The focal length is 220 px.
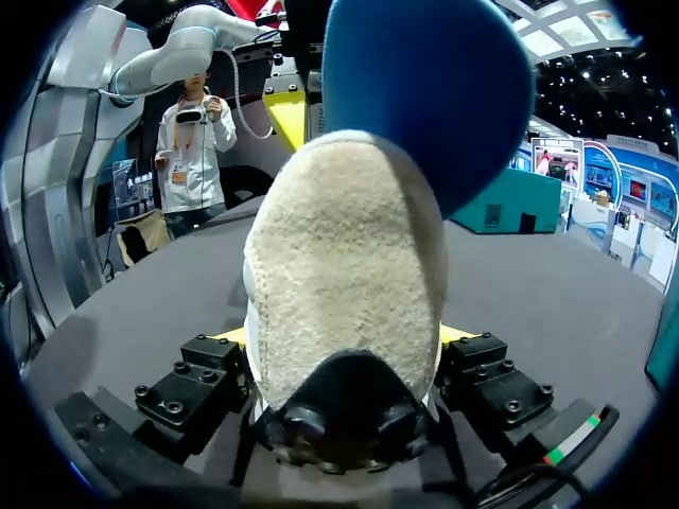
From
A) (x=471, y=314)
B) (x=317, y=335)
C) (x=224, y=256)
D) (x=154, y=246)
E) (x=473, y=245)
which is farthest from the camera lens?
(x=154, y=246)

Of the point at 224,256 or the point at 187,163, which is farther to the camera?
the point at 187,163

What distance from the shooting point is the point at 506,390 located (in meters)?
0.04

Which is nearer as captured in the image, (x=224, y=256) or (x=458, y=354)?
(x=458, y=354)

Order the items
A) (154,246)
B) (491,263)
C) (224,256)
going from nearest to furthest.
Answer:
1. (491,263)
2. (224,256)
3. (154,246)

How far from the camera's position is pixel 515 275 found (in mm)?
227

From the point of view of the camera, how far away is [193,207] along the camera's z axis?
1046mm

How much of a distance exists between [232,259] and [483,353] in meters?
0.31

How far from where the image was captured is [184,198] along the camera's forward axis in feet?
3.30

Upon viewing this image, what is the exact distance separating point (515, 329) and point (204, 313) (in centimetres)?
27.5

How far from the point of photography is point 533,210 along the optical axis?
0.37 metres

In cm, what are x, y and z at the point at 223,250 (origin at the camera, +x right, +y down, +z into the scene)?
(-19.0, 1.1, 31.8)

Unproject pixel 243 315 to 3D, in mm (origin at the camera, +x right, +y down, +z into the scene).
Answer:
(-88, 62, 175)

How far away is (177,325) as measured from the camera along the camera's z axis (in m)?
0.15

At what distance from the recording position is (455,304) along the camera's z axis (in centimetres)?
18.6

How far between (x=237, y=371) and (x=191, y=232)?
1.523 feet

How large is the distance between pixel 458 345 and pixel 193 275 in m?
0.29

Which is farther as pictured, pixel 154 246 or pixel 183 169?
pixel 154 246

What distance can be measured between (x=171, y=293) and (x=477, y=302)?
324 mm

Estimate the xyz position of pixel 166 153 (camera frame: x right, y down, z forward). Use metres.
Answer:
(-1.006, -0.511, 0.895)

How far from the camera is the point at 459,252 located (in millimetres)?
304

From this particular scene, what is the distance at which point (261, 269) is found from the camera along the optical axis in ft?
0.18

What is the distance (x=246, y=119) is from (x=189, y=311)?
279.4cm
